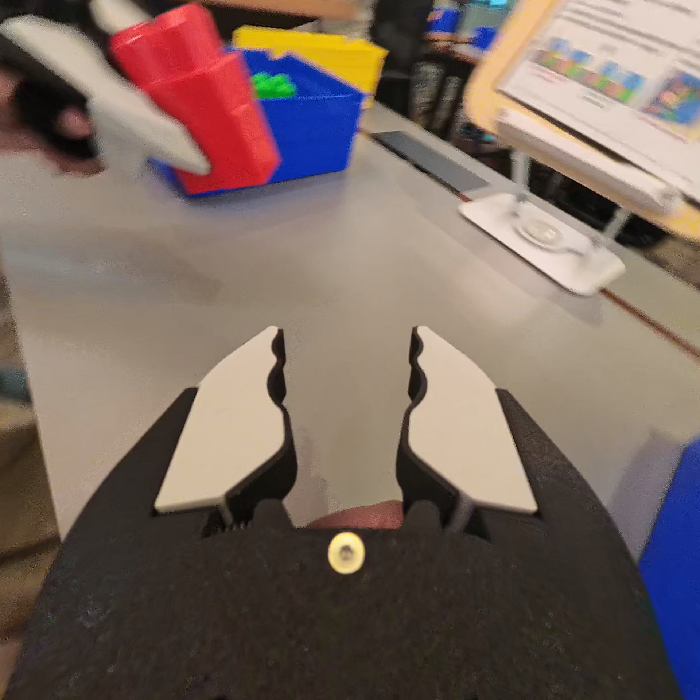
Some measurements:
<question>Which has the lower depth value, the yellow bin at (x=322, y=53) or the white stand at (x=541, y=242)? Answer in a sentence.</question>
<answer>Of the yellow bin at (x=322, y=53) and the white stand at (x=541, y=242), the lower depth value goes to the white stand.</answer>
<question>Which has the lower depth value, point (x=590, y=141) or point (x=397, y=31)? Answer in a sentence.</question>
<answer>Of point (x=590, y=141) and point (x=397, y=31), the lower depth value goes to point (x=590, y=141).</answer>
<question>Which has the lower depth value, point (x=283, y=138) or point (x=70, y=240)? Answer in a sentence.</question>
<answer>Of point (x=283, y=138) and point (x=70, y=240), the lower depth value goes to point (x=70, y=240).</answer>
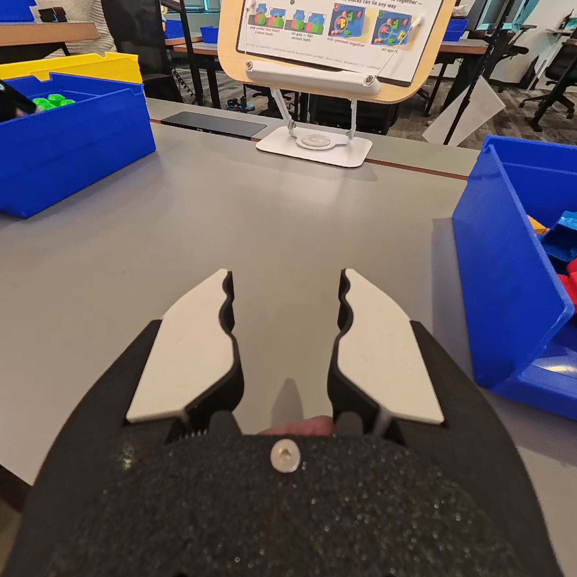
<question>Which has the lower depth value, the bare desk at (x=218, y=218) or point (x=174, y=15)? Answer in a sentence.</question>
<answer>Of the bare desk at (x=218, y=218) and point (x=174, y=15), the lower depth value goes to the bare desk at (x=218, y=218).</answer>
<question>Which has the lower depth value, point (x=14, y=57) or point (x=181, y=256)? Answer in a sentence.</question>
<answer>Of point (x=14, y=57) and point (x=181, y=256), the lower depth value goes to point (x=181, y=256).</answer>
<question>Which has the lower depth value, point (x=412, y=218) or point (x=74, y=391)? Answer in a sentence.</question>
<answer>Of point (x=412, y=218) and point (x=74, y=391), the lower depth value goes to point (x=74, y=391).</answer>
